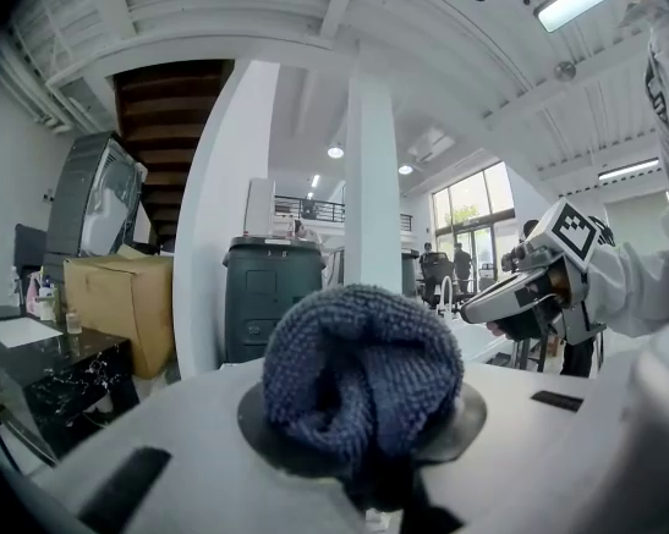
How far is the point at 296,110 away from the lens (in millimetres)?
3508

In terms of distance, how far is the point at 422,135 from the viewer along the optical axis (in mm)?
3955

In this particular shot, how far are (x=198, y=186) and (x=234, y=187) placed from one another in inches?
24.35

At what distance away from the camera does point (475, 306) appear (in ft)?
0.571

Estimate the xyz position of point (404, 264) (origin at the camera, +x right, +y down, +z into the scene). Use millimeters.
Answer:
(512, -14, 1297)

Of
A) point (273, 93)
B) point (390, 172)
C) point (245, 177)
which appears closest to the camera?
point (390, 172)

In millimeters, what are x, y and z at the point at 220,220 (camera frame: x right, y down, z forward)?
(-774, -301, 1140)

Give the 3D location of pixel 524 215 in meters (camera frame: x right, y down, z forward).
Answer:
(4.951, -1.275, 3.282)

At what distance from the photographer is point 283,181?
17.893ft

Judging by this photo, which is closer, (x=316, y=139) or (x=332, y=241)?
(x=316, y=139)

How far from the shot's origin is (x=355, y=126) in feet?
2.869

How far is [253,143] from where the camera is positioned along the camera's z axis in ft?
5.650

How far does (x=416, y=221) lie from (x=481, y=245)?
2456mm

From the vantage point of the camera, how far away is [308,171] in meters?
5.375

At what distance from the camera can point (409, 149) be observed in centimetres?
462.9

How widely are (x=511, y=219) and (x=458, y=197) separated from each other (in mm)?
2212

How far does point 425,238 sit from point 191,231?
272.56 inches

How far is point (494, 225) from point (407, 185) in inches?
130.20

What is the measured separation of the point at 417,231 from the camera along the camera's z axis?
6327 millimetres

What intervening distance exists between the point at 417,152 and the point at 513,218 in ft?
11.450

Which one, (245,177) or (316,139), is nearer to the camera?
(245,177)

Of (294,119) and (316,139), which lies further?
(316,139)

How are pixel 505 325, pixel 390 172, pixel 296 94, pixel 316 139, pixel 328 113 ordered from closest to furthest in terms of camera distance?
pixel 505 325
pixel 390 172
pixel 296 94
pixel 328 113
pixel 316 139
